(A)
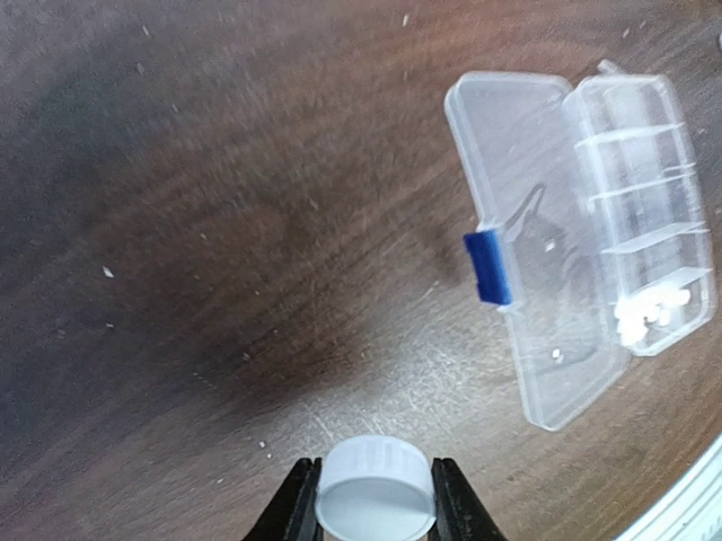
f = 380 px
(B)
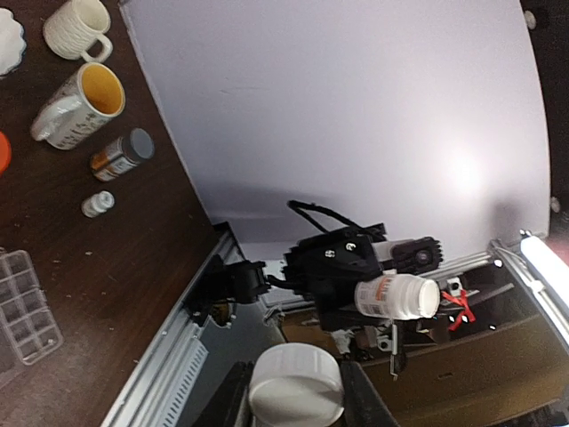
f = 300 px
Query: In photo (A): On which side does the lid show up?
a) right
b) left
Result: a
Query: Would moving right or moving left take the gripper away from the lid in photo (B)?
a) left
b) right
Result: b
